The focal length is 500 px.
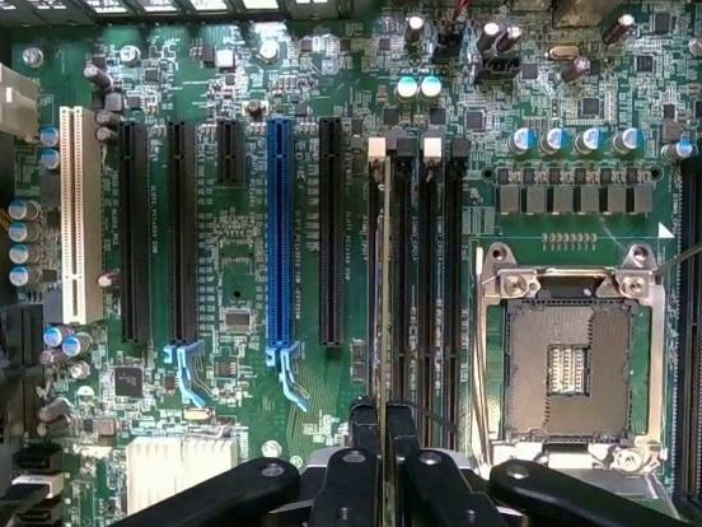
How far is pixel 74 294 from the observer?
0.19 metres

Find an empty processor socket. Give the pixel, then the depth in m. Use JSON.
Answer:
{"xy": [566, 367], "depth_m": 0.203}

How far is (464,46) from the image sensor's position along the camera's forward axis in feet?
0.66

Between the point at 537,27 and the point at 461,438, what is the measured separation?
168 mm

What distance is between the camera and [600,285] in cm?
20.2

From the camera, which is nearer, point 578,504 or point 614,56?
point 578,504

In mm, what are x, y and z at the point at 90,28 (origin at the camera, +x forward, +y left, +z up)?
(204, 108, 98)

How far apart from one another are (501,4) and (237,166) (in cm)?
12.3

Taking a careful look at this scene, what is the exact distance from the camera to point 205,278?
0.21 m

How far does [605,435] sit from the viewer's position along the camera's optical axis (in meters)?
0.20

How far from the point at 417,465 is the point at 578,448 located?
0.419 feet

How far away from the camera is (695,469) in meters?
0.20

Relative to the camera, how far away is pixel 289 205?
0.660ft

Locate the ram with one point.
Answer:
(384,276)

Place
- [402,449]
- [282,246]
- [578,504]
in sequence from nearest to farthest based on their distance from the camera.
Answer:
[578,504]
[402,449]
[282,246]

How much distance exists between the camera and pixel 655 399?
0.665 ft

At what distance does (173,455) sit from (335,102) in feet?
0.52

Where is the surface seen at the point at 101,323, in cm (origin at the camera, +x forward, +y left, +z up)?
(20.8, 10.6, -2.6)

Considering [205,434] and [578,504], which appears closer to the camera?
[578,504]
